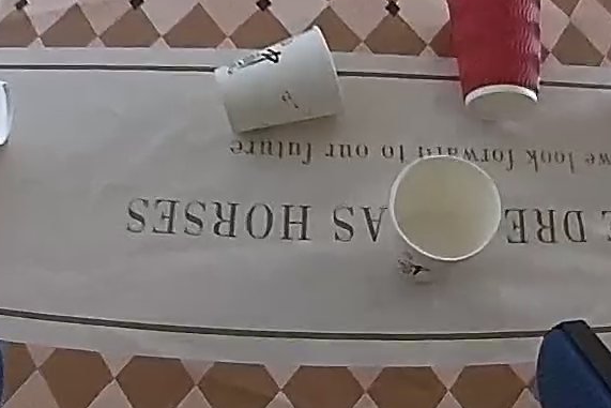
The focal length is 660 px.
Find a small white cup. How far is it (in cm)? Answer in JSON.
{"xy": [442, 212], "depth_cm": 44.7}
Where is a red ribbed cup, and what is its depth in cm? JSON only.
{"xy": [495, 4], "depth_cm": 52.1}
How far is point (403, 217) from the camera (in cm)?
45.1
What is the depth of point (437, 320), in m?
0.474
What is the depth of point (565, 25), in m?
0.607
